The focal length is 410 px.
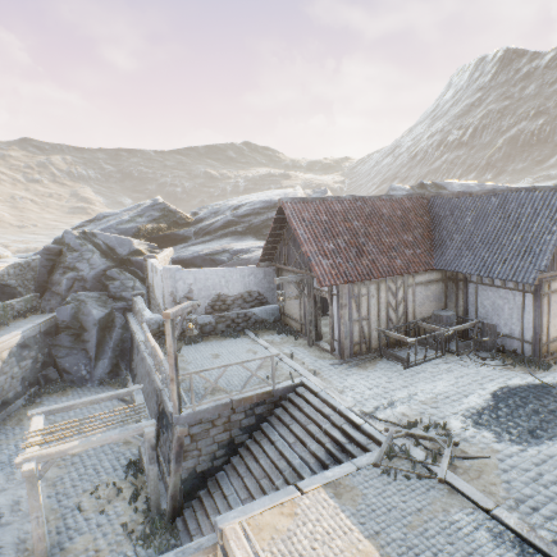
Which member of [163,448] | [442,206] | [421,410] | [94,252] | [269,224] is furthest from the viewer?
[269,224]

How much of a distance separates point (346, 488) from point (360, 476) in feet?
1.53

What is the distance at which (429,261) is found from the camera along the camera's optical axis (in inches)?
639

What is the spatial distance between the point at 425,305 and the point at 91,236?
21760mm

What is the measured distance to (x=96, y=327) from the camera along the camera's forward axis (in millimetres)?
23837

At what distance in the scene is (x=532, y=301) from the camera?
43.7ft

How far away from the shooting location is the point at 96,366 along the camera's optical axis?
23490 millimetres

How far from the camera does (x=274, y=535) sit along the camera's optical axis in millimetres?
7614

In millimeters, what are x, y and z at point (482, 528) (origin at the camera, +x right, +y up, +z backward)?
(3638, -4423, -7161)

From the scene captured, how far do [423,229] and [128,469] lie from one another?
578 inches

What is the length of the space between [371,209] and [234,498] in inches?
468

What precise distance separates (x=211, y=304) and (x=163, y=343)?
2.74 metres

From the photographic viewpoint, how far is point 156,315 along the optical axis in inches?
740

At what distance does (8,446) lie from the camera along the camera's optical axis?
711 inches

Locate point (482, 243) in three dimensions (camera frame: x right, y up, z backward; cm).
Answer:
(781, 133, -1482)

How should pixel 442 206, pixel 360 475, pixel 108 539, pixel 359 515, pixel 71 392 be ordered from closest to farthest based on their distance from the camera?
pixel 359 515, pixel 360 475, pixel 108 539, pixel 442 206, pixel 71 392

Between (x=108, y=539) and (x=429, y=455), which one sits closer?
(x=429, y=455)

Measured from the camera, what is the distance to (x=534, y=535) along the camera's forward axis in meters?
6.75

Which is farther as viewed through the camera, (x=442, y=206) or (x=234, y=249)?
(x=234, y=249)

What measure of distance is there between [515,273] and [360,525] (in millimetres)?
9622

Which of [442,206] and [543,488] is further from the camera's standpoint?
[442,206]

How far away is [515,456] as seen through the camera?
8869 mm

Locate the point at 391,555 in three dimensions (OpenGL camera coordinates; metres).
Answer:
(1.90, -4.57, -6.89)
